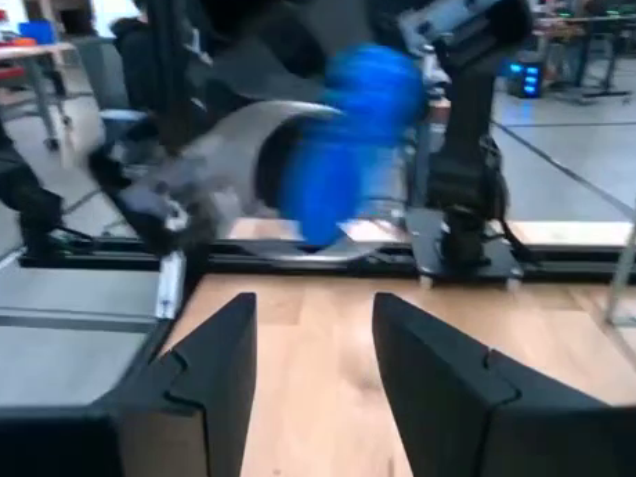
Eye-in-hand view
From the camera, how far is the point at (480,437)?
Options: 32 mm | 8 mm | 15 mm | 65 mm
65 mm
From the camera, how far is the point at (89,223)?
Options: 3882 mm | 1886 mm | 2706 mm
2706 mm
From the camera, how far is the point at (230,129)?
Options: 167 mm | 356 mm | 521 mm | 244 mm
167 mm
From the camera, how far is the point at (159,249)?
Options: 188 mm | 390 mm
188 mm
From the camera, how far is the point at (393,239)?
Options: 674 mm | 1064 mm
674 mm
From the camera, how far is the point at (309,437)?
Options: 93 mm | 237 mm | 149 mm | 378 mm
378 mm
